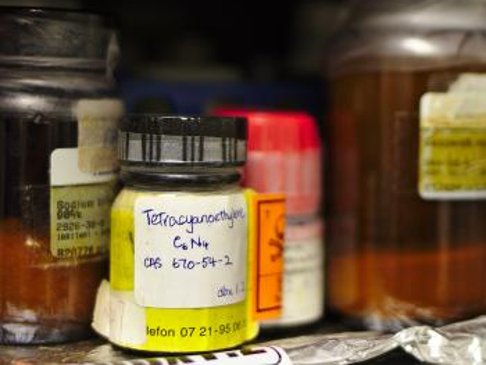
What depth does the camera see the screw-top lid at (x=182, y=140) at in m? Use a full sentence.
The screw-top lid at (x=182, y=140) lies at roughly 0.439 metres from the camera.
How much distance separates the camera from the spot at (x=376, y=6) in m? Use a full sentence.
The distance from the camera to the spot at (x=376, y=6) is 0.511 metres.
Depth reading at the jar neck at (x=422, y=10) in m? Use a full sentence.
The jar neck at (x=422, y=10) lies at roughly 0.499 metres from the camera.
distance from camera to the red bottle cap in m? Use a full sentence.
In camera coordinates, the red bottle cap has a depth of 0.487 metres.
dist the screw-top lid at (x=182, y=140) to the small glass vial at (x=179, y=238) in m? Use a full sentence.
Taking depth into account, the screw-top lid at (x=182, y=140) and the small glass vial at (x=179, y=238) are 0.031 metres apart.
